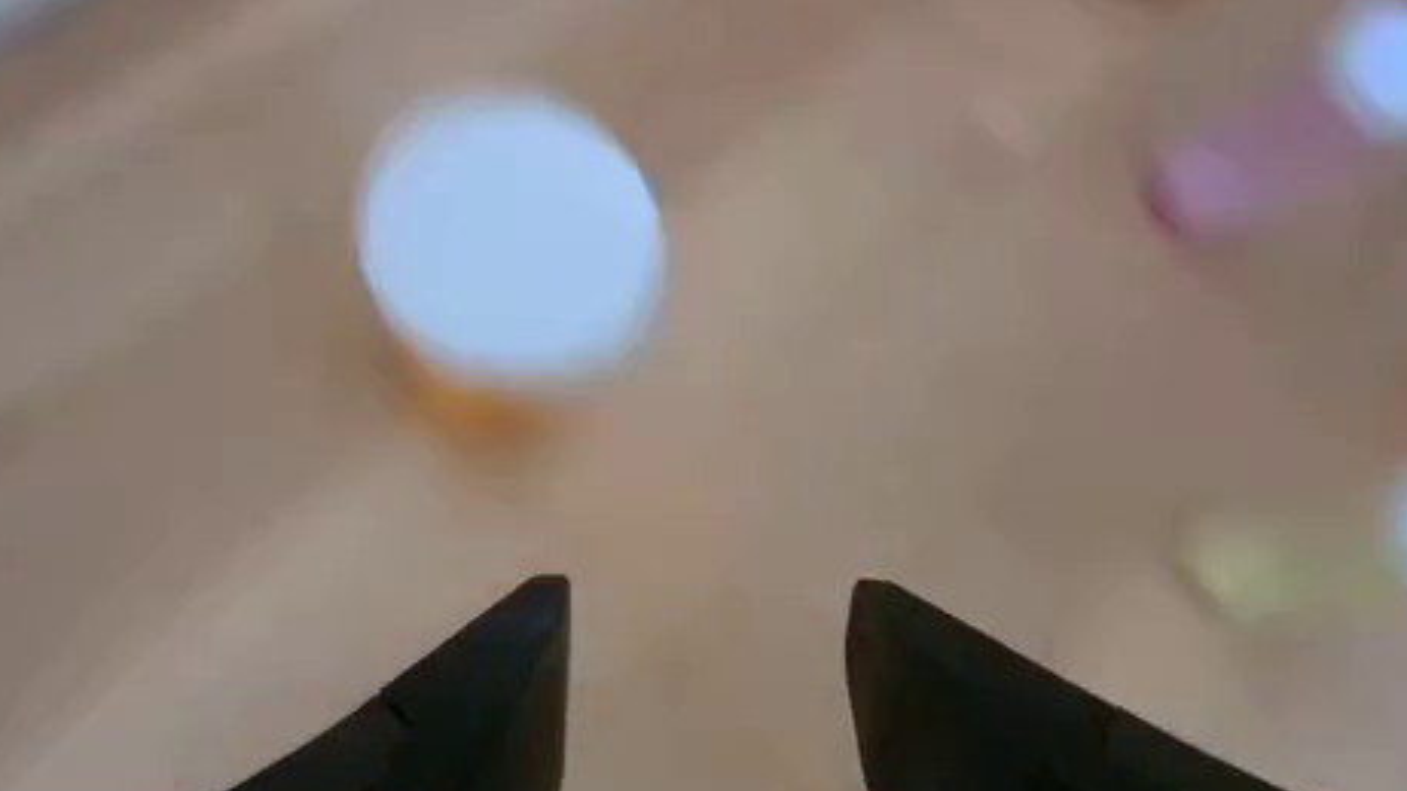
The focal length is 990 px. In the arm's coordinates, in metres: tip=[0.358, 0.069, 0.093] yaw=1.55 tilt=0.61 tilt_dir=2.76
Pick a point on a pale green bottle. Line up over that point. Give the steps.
Pale green bottle: at (1378, 548)
Spot straight below the gripper: (556, 655)
Gap right in the image ≈ 0.213 m
Gap up in the image ≈ 0.027 m
Image right, in the arm's axes = (cos(yaw), sin(yaw)) = (cos(1.55), sin(1.55)) = (0.021, 1.000)
Image up, in the arm's axes = (-sin(yaw), cos(yaw)) = (-1.000, 0.021)
Move = gap right * image right + gap up * image up = 0.213 * (0.021, 1.000) + 0.027 * (-1.000, 0.021) = (-0.023, 0.214) m
Target = tip + move = (0.358, 0.069) + (-0.023, 0.214) = (0.335, 0.283) m
Length of the move = sqrt((-0.023)^2 + 0.214^2) = 0.215 m
Already lined up (within 0.02 m)? 0.215 >= 0.02, so no
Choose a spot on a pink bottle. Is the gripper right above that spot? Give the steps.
Pink bottle: at (1301, 126)
Spot straight below the gripper: (556, 655)
Gap right in the image ≈ 0.151 m
Gap up in the image ≈ 0.111 m
Image right, in the arm's axes = (cos(yaw), sin(yaw)) = (cos(1.55), sin(1.55)) = (0.021, 1.000)
Image up, in the arm's axes = (-sin(yaw), cos(yaw)) = (-1.000, 0.021)
Move = gap right * image right + gap up * image up = 0.151 * (0.021, 1.000) + 0.111 * (-1.000, 0.021) = (-0.108, 0.153) m
Target = tip + move = (0.358, 0.069) + (-0.108, 0.153) = (0.250, 0.222) m
Length of the move = sqrt((-0.108)^2 + 0.153^2) = 0.187 m
Lined up (within 0.02 m)? 0.187 >= 0.02, so no
